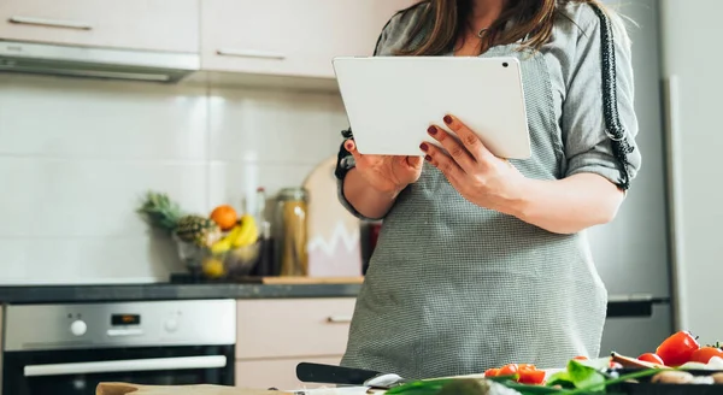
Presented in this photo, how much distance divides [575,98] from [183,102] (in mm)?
1783

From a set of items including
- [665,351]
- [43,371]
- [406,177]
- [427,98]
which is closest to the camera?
[665,351]

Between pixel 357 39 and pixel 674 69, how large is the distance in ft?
3.25

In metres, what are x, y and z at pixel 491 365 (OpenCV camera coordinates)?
(0.17, 0.22, 1.21)

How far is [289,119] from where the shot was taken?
2.96 metres

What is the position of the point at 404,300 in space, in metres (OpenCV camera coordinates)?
(0.06, 0.14, 1.25)

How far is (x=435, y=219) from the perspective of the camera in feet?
4.18

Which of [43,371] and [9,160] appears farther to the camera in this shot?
[9,160]

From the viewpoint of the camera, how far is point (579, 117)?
1.26 meters

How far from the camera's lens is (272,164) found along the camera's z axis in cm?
293

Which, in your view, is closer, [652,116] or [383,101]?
[383,101]

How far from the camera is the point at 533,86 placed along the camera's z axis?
128cm

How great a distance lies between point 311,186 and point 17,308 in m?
1.00

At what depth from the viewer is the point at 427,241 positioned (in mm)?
1269

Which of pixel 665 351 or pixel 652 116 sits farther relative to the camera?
pixel 652 116

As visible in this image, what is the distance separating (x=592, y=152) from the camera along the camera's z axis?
4.09ft

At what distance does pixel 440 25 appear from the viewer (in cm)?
141

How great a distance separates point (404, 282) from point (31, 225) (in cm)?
173

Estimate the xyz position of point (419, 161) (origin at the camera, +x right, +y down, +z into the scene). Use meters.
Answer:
(0.08, -0.05, 1.26)

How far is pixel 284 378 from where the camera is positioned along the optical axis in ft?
7.93

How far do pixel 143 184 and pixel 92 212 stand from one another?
6.7 inches

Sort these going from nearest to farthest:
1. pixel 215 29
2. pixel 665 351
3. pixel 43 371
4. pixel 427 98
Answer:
pixel 665 351, pixel 427 98, pixel 43 371, pixel 215 29

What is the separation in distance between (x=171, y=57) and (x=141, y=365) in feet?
2.76
